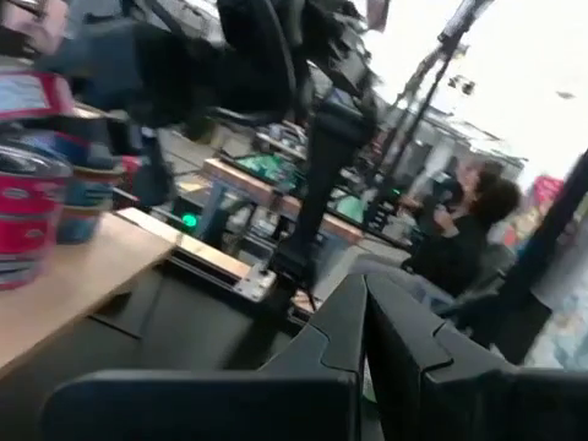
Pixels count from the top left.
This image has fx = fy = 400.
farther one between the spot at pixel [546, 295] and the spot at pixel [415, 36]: the spot at pixel [415, 36]
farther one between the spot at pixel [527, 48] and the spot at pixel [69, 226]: the spot at pixel [527, 48]
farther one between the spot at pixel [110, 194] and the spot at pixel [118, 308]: the spot at pixel [118, 308]
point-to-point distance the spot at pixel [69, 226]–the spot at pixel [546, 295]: 3.47 m
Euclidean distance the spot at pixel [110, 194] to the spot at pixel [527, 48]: 4.57 m
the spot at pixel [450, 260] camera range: 1.91 m
